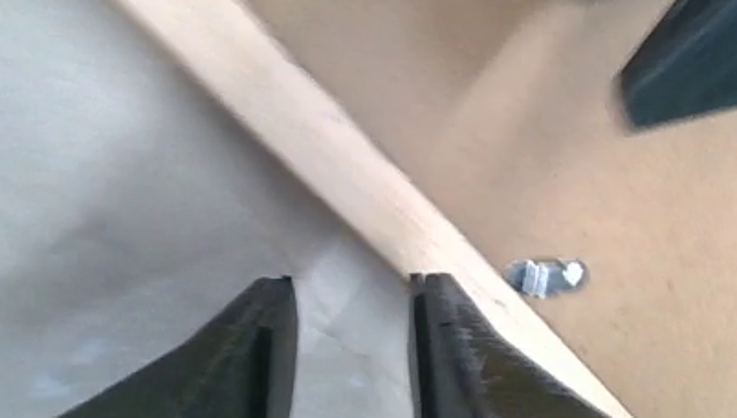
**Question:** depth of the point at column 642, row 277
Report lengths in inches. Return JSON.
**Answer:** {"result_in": 7.8}

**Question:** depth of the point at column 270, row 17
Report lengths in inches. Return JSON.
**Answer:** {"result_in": 5.5}

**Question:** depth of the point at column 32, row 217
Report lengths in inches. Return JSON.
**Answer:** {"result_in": 5.7}

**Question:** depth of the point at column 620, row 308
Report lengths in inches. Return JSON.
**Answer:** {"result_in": 7.8}

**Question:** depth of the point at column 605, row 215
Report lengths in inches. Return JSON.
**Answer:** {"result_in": 7.3}

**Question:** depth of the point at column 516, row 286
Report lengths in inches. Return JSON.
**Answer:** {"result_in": 7.1}

